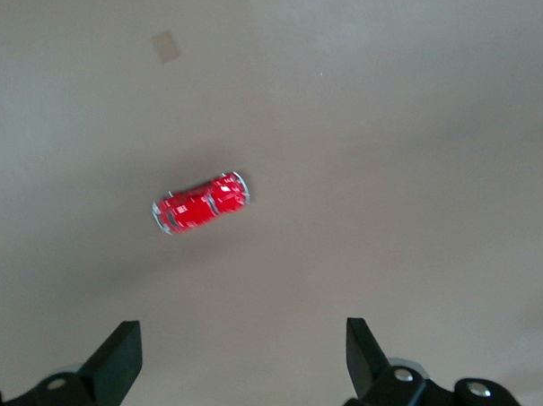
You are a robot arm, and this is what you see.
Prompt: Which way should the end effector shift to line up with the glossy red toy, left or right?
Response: Left

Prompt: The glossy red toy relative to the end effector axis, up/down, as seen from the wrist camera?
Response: Up by 2.3 centimetres

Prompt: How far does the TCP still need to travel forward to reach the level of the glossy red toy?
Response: Approximately 24.9 centimetres

